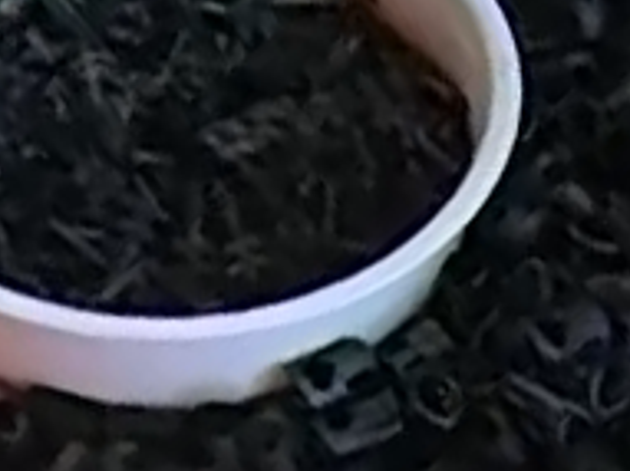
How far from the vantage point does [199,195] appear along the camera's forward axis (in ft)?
1.476

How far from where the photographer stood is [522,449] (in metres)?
0.400

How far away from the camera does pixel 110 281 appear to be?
1.449ft

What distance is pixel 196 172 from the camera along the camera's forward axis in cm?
45.3

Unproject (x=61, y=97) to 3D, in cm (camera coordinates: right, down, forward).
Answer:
(-6.4, -3.5, 46.9)

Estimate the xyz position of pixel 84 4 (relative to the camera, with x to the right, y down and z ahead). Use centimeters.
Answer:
(-6.2, -6.2, 50.6)

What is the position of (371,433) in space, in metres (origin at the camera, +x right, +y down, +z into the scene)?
(0.012, 0.044, 0.409)

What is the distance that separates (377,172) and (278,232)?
1.18 inches

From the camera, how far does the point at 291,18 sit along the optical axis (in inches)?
19.47

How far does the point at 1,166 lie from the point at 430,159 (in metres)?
0.106

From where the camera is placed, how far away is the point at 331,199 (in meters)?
0.453

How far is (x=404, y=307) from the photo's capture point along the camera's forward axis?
0.434 m

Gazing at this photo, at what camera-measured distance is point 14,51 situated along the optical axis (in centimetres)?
48.5

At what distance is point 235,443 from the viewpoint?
0.415 m

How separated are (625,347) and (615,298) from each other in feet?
0.044
